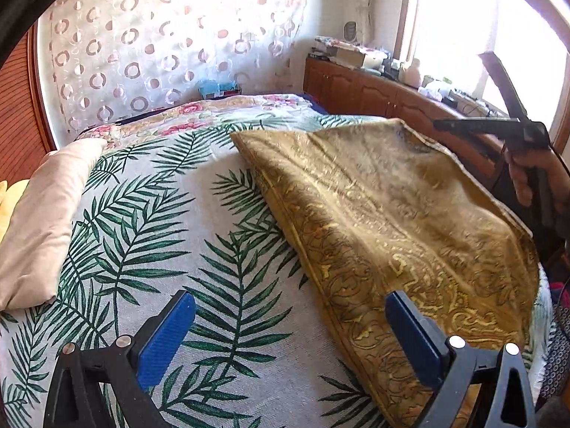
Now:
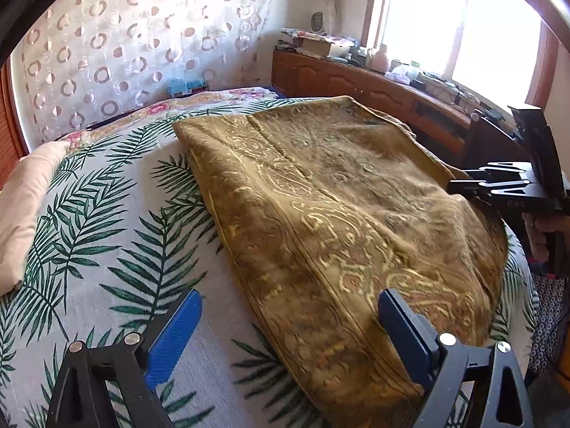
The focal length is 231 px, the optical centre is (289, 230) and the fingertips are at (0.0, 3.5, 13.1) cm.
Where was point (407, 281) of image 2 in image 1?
[468, 320]
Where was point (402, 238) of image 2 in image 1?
[463, 278]
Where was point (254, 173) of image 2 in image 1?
[333, 204]
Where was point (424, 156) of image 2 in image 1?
[475, 188]
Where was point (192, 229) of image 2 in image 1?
[270, 259]
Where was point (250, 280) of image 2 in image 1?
[343, 321]
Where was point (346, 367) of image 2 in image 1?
[425, 395]
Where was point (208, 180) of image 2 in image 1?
[288, 209]
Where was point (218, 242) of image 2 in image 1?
[300, 276]
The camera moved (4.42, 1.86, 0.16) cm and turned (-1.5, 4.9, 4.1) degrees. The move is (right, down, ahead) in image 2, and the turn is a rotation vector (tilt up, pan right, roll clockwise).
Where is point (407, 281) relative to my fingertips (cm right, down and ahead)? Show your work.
Match in image 1: (468, 320)
Lens distortion: too large to triangulate
Depth ≈ 11.8 cm
Right of the camera ≈ 6.8 cm
Down from the camera ≈ 3.0 cm
From the fingertips = (right, down, depth) − fingertips = (6.8, 3.0, 11.8) − (0.0, 3.5, 13.1) = (6.8, -0.5, -1.3) cm
Would the fingertips close on that exact spot? no
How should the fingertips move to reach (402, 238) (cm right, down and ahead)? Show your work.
Match in image 1: (463, 278)
Lens distortion: too large to triangulate
Depth ≈ 14.4 cm
Right of the camera ≈ 7.8 cm
Down from the camera ≈ 0.5 cm
From the fingertips = (right, down, depth) − fingertips = (7.8, 0.5, 14.4) − (0.0, 3.5, 13.1) = (7.8, -3.0, 1.3) cm
Would the fingertips close on that exact spot? no
